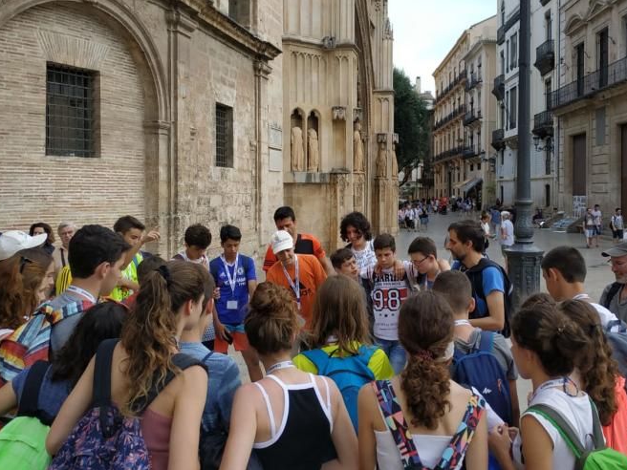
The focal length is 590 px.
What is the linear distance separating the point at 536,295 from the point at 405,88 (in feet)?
138

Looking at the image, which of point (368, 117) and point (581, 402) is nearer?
point (581, 402)

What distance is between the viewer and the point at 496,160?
4830cm

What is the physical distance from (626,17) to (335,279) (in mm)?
25356

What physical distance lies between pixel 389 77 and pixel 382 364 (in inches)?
1155

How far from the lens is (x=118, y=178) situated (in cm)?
1030

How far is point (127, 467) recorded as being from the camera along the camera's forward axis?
6.57 feet

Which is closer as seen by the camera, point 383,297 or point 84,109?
point 383,297

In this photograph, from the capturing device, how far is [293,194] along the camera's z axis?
1800 cm

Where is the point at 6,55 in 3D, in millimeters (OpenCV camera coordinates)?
(-4381, -2570, 8457)

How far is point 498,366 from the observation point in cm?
267

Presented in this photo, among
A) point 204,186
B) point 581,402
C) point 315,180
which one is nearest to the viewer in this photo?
point 581,402

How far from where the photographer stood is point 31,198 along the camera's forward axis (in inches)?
349

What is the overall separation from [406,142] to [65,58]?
3582 cm

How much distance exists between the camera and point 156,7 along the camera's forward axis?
34.9 ft

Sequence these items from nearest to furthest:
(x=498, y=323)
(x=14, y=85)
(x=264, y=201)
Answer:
(x=498, y=323) < (x=14, y=85) < (x=264, y=201)

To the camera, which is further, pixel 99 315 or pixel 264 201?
pixel 264 201

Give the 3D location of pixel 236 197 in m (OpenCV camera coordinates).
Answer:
(-1.81, -0.91, 13.96)

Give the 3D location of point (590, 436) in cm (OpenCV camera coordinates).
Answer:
(99, 72, 210)

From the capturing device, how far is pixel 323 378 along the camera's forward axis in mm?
2355

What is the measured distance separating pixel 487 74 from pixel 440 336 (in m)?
54.2

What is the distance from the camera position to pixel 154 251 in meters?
10.7

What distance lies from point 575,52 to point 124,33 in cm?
2475
